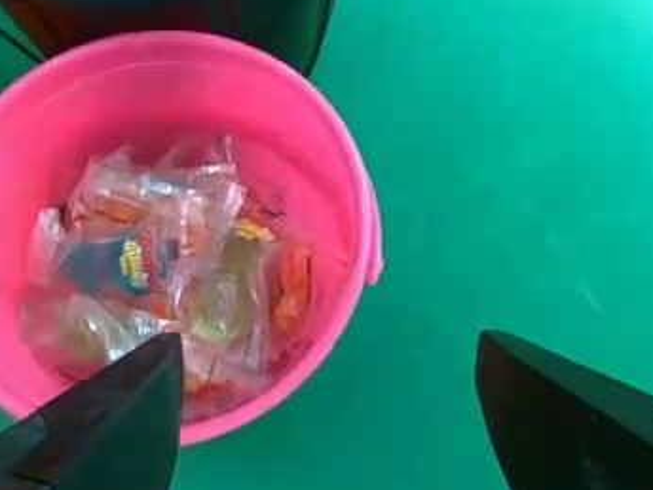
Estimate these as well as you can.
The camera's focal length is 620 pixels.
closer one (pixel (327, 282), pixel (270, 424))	Pixel (327, 282)
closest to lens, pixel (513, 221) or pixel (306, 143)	Pixel (306, 143)
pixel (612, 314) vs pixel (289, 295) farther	Pixel (612, 314)
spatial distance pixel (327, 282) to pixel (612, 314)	0.170 m
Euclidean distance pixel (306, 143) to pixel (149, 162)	0.073 m
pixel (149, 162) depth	0.257 m
